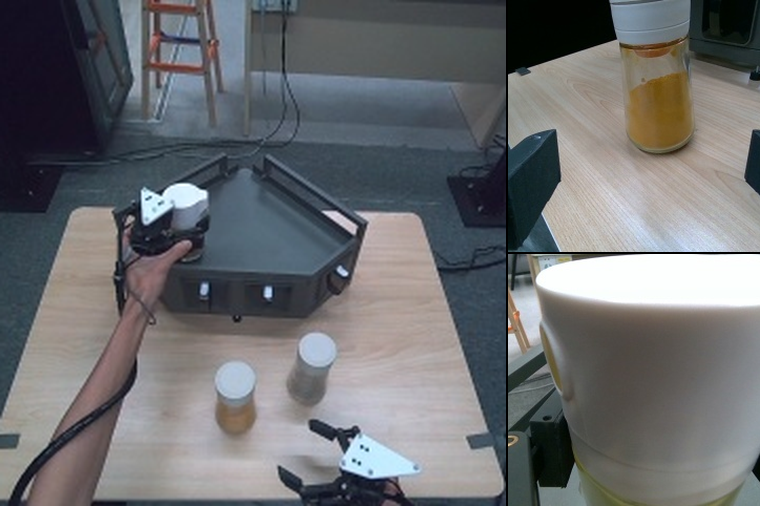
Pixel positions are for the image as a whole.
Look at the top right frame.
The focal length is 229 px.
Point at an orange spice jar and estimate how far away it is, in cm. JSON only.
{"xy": [658, 105], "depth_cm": 18.4}
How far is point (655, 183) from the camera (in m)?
0.180
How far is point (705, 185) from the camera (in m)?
0.171
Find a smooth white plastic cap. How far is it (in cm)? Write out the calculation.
Position in the image: (650, 18)
Edges: (613, 22), (689, 22)
Span in the image = 689 - 613 = 76 px
Physical span ≈ 5.3 cm
Distance from the camera = focal length × physical span / span in the image = 229 × 5.3 / 76 = 16.0 cm
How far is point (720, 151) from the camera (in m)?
0.197
